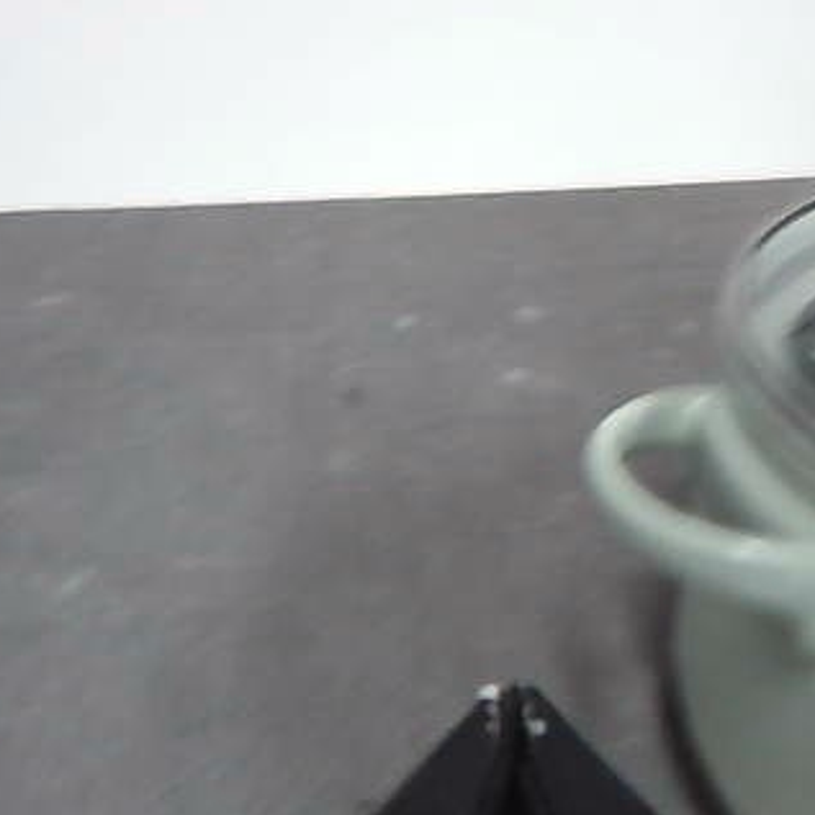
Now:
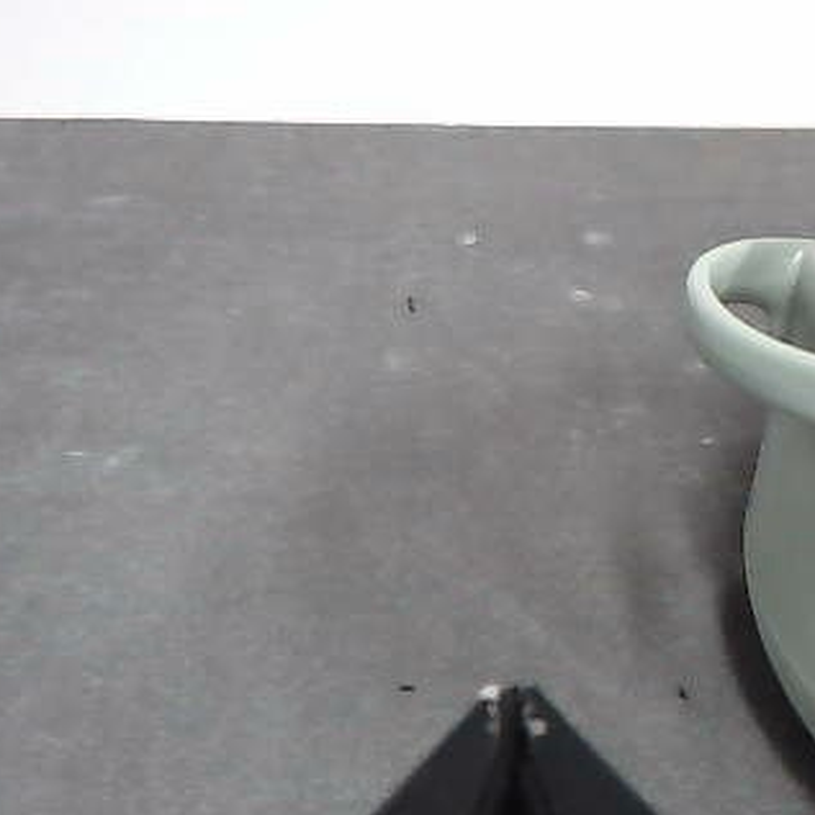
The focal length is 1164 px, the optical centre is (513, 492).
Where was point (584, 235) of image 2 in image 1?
[519, 311]
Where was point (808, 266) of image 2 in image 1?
[706, 423]
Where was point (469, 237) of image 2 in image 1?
[406, 320]
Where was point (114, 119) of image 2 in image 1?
[52, 209]
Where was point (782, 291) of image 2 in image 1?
[684, 440]
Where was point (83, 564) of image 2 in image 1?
[47, 697]
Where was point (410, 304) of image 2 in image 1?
[351, 397]
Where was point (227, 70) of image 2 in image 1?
[161, 157]
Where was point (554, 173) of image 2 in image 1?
[486, 245]
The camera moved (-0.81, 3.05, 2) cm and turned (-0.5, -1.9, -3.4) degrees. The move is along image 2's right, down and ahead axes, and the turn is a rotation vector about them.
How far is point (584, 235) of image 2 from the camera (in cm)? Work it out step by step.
Match in image 1: (519, 311)
Lens distortion: small
With the camera's turn undone = (519, 311) rotated by (0.5, 1.9, 3.4) degrees = (569, 302)
Disparity in y = 302 - 235 = 67 px
Pixels from centre = 302 - 492 = -190 px
Depth = (focal length * move down - pixels from centre * move ahead) / disparity = (1164 * 3.05 - (-190) * 2) / 67 = (3550.2 - (-380)) / 67 = 3930.2 / 67 = 58.7 cm
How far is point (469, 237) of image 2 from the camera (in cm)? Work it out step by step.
Match in image 1: (406, 320)
Lens distortion: small
With the camera's turn undone = (406, 320) rotated by (0.5, 1.9, 3.4) degrees = (455, 305)
Disparity in y = 305 - 237 = 68 px
Pixels from centre = 305 - 492 = -187 px
Depth = (focal length * move down - pixels from centre * move ahead) / disparity = (1164 * 3.05 - (-187) * 2) / 68 = (3550.2 - (-374)) / 68 = 3924.2 / 68 = 57.7 cm
